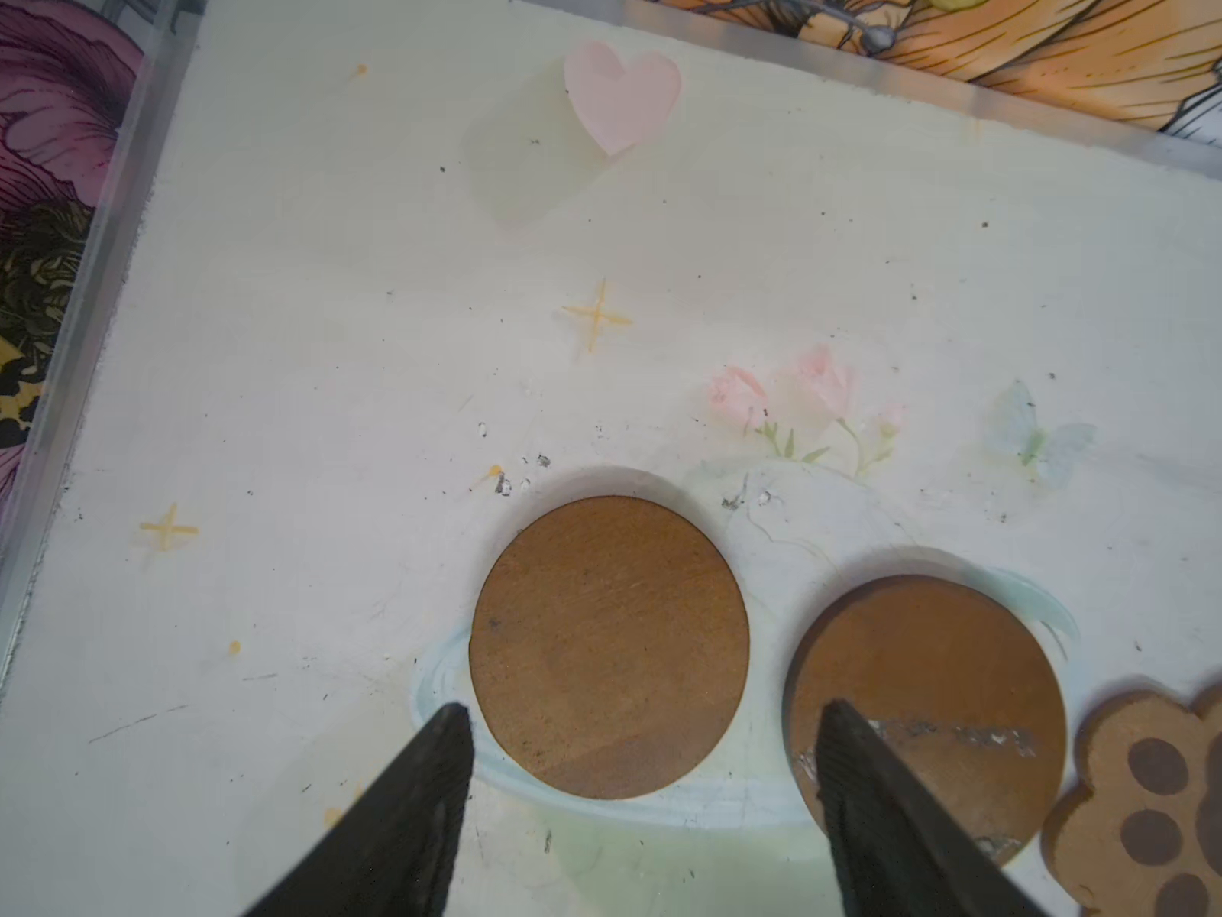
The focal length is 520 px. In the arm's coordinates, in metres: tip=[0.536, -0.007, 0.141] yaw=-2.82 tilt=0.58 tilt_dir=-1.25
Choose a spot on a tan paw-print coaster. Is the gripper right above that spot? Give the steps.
Tan paw-print coaster: at (1208, 823)
Spot straight below the gripper: (642, 614)
Error right in the picture ≈ 0.224 m
Error up in the picture ≈ -0.079 m
Picture right, in the arm's axes = (cos(yaw), sin(yaw)) = (cos(-2.82), sin(-2.82)) = (-0.949, -0.316)
Picture up, in the arm's axes = (-sin(yaw), cos(yaw)) = (0.316, -0.949)
Move = error right × picture right + error up × picture up = 0.224 × (-0.949, -0.316) + (-0.079) × (0.316, -0.949) = (-0.238, 0.004) m
Goal = tip + move = (0.536, -0.007) + (-0.238, 0.004) = (0.298, -0.003) m
Distance to move = √((-0.238)² + 0.004²) = 0.238 m
Lined up (within 0.02 m)? 0.238 ≥ 0.02, so no
